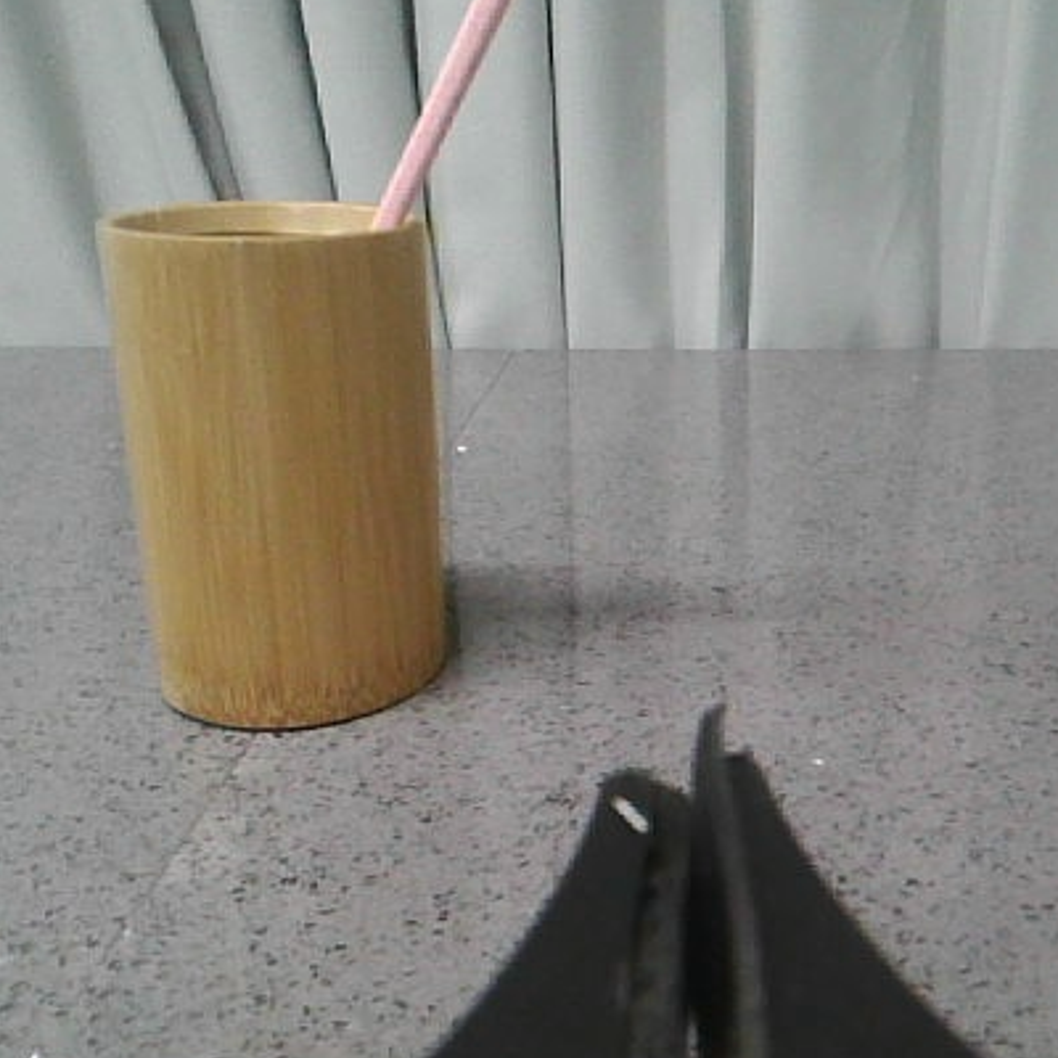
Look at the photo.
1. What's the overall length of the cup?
The estimate for the length of the cup is 0.149 metres.
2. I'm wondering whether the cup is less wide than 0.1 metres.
Yes
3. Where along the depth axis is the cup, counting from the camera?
The distance between the lens and the cup is 0.313 metres.
